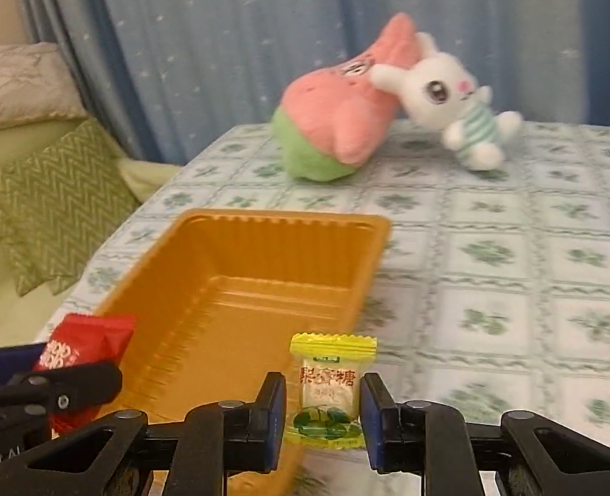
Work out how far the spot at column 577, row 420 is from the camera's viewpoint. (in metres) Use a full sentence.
The spot at column 577, row 420 has a depth from the camera of 0.263 metres.
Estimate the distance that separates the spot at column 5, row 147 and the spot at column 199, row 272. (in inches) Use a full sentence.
As the crow flies, the spot at column 5, row 147 to the spot at column 199, row 272 is 41.1 inches.
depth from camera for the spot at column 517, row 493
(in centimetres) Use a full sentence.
The distance from the camera to the spot at column 517, row 493 is 6.9 centimetres.
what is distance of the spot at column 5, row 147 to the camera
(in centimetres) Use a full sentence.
The spot at column 5, row 147 is at a depth of 111.4 centimetres.
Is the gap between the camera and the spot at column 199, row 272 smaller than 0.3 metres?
No.
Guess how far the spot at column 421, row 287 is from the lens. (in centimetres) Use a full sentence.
The camera is separated from the spot at column 421, row 287 by 40.4 centimetres.
